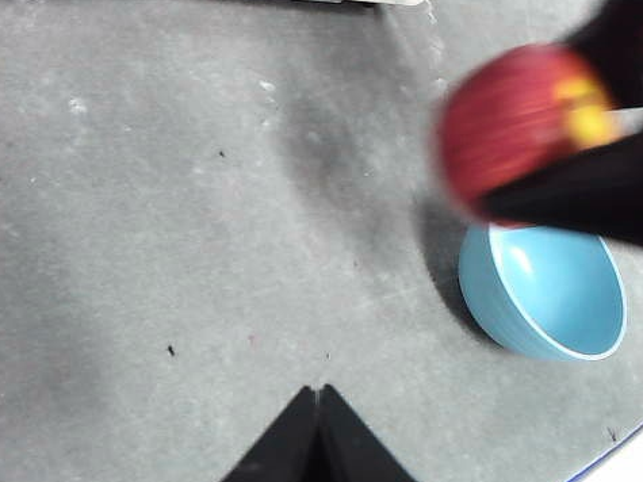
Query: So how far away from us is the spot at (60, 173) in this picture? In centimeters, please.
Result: Approximately 30.2 centimeters.
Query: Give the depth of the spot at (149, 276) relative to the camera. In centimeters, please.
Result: Roughly 30.4 centimeters.
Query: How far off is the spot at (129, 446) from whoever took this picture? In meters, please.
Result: It's about 0.266 meters away.
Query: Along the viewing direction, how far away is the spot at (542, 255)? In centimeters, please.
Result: Depth: 45.3 centimeters.
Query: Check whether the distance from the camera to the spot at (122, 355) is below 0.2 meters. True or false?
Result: False.
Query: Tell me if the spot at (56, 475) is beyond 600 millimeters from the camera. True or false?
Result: False.
